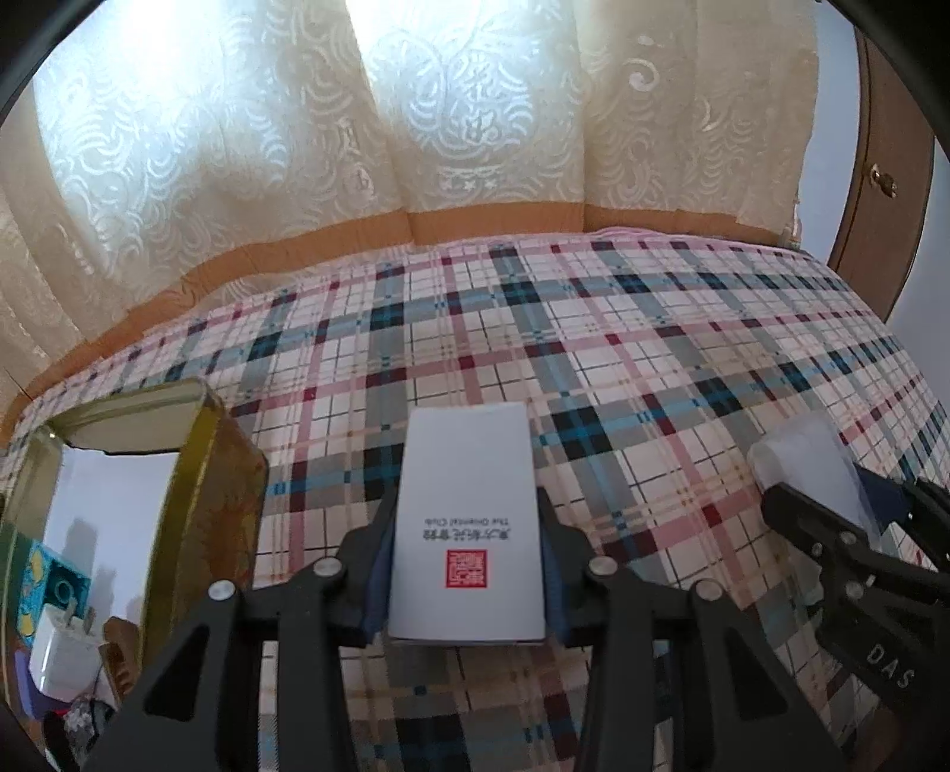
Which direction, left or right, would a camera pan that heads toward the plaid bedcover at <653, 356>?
Right
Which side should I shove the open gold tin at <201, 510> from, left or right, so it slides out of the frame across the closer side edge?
Right
